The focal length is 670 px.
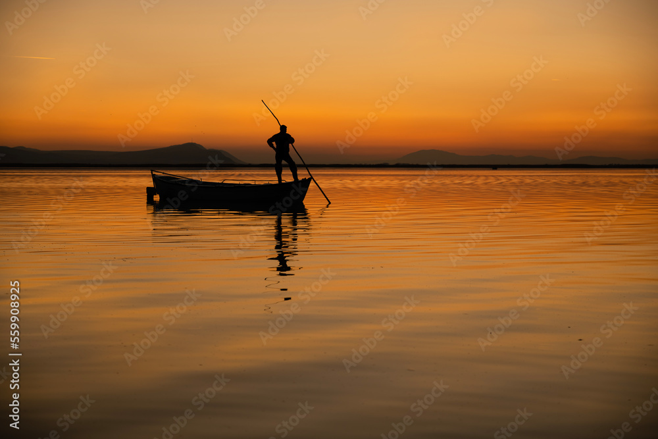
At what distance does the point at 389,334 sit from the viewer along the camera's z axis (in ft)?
25.7

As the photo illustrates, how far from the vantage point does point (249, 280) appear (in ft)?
37.6

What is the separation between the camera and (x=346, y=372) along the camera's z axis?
6379 mm

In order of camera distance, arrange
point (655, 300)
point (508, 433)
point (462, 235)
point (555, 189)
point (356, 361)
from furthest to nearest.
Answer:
point (555, 189)
point (462, 235)
point (655, 300)
point (356, 361)
point (508, 433)

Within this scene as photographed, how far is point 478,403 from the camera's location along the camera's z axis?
558 centimetres

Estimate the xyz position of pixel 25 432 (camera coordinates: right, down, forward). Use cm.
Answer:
(-228, 160, 504)

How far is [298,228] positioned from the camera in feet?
69.9

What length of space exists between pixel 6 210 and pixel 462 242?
784 inches

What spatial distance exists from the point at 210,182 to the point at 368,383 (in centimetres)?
2699

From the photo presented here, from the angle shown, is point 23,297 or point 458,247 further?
point 458,247

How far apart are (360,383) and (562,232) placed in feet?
48.6

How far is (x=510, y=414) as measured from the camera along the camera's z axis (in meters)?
5.34

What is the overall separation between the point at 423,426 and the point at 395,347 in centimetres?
210

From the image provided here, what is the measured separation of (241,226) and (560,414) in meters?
17.3

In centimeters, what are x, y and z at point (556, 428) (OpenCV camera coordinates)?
(173, 159, 511)

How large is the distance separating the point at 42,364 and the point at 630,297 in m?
8.04

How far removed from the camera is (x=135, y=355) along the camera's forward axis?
697 centimetres

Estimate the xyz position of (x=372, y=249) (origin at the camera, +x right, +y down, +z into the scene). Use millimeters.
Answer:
(1024, 693, 15695)

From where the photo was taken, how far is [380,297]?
9953 millimetres

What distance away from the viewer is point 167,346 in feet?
24.0

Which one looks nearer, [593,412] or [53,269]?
[593,412]

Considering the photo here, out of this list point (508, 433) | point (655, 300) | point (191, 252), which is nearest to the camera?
point (508, 433)

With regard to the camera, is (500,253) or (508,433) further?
(500,253)
